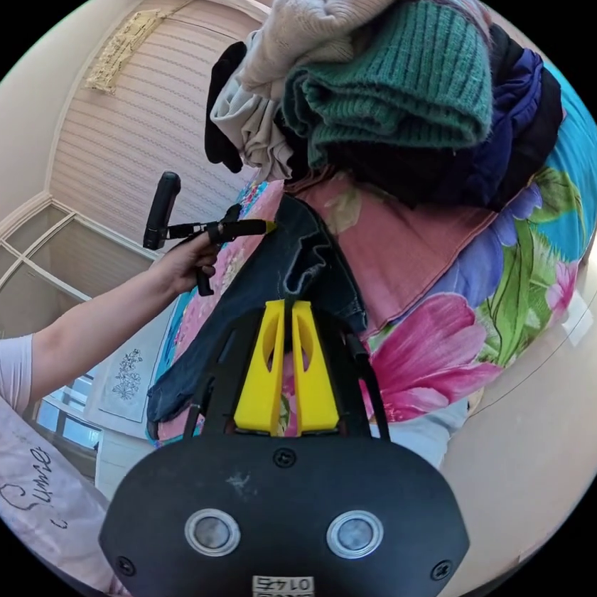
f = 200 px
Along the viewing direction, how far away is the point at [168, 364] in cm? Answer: 112.4 centimeters.
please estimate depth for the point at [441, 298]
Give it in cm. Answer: 14.0 centimeters.
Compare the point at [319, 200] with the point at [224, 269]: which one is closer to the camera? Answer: The point at [319, 200].
